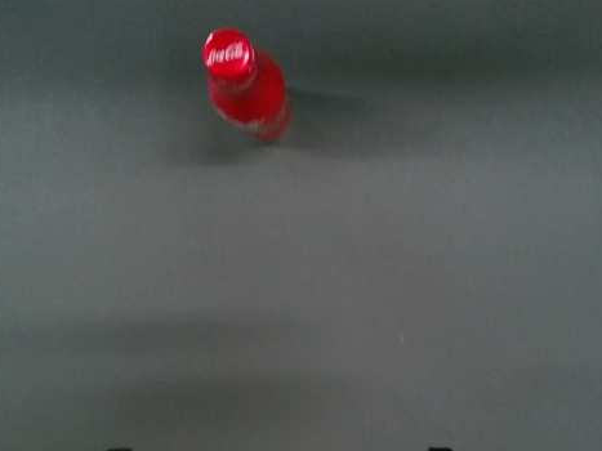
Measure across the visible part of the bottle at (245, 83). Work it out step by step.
Actual size ~ 5.0 cm
Endpoints: (217, 112), (271, 58)
Size in the image = sqrt((271 - 217)**2 + (112 - 58)**2) = 76 px
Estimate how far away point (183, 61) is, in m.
0.440
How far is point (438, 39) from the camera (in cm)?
44.0
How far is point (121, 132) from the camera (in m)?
0.449
